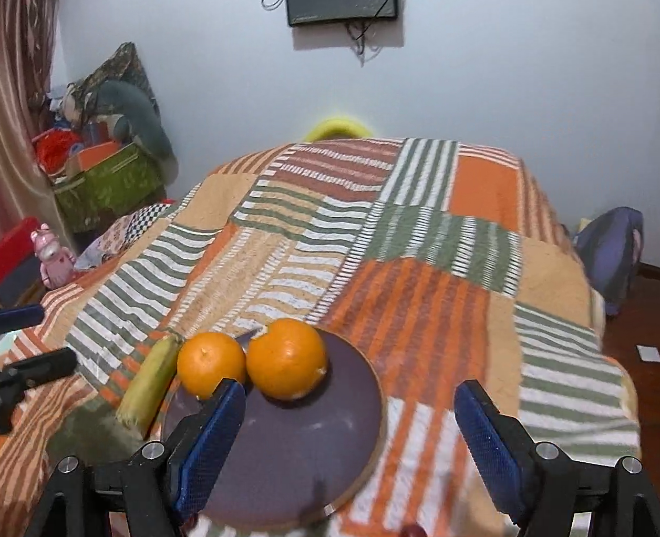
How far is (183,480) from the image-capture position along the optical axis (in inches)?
2.34

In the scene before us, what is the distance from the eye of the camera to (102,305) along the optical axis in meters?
0.360

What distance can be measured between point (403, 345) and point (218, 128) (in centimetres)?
140.9

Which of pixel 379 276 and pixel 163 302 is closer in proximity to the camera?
pixel 379 276

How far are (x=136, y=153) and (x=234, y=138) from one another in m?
0.511

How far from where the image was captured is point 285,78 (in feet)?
3.754

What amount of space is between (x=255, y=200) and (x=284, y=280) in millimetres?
174

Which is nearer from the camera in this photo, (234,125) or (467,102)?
(467,102)

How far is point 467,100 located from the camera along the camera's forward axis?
40.18 inches

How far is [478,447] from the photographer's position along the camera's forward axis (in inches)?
3.06

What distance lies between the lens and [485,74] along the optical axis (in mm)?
934

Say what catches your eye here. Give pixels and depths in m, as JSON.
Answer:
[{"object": "plate", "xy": [294, 469], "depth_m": 0.207}]

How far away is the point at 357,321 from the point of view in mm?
327

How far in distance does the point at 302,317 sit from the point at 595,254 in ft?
3.986

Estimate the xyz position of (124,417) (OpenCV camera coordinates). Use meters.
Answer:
(-0.186, 0.126, 0.225)

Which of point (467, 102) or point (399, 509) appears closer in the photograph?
point (399, 509)

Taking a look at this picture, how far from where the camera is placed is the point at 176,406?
0.836ft

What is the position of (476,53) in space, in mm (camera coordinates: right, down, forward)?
(504, -793, 894)
